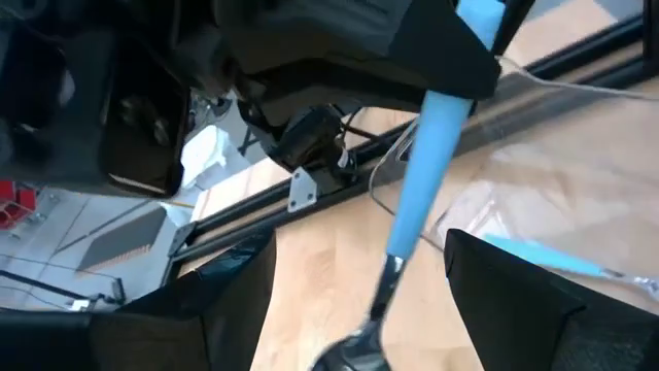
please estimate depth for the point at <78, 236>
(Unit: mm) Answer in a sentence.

The point at <78, 236> sits 3725 mm from the camera.

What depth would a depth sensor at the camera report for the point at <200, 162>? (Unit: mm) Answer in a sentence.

The z-distance from the camera to the point at <200, 162> is 1572 mm.

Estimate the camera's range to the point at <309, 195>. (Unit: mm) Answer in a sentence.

The range from the camera to the point at <309, 195> is 476 mm.

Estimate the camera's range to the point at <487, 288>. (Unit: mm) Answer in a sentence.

The estimated depth of the point at <487, 288> from the camera is 84 mm.

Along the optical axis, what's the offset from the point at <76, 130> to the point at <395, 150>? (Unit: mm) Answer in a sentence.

Subtracting the depth of the point at <76, 130> from that of the point at <395, 150> gives 219 mm.

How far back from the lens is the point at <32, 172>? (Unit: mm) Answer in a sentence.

The camera's distance to the point at <32, 172> comes out to 86 mm.

